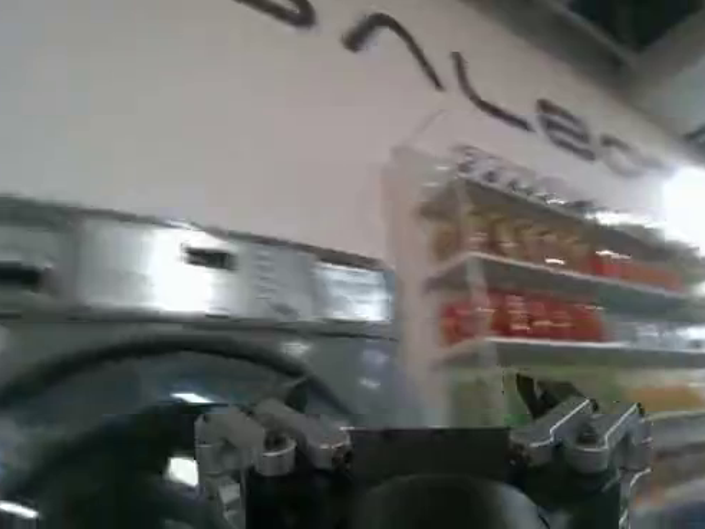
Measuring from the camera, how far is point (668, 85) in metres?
4.05

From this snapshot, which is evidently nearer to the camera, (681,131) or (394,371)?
(394,371)

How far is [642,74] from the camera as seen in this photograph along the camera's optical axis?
4.17 metres

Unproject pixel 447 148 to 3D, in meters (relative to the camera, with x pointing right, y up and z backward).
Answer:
(0.513, 0.620, -2.535)

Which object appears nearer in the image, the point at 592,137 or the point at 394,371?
the point at 394,371

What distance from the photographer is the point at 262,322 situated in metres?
0.63

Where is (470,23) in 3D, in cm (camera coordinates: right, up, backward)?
(79.0, 160.6, -313.8)

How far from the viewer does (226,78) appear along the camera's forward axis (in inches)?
76.20

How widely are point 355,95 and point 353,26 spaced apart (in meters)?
0.47

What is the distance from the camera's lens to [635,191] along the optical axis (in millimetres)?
3723

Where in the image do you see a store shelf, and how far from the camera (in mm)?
[575, 308], 2098 mm

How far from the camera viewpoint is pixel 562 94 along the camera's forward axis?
11.630 feet

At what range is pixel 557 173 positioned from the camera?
10.221ft

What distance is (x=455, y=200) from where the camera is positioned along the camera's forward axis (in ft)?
6.28

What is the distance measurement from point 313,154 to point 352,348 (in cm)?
145.7

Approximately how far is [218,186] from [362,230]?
0.60 metres

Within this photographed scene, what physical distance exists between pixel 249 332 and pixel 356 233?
140.4 centimetres

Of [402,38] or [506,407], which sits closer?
[506,407]
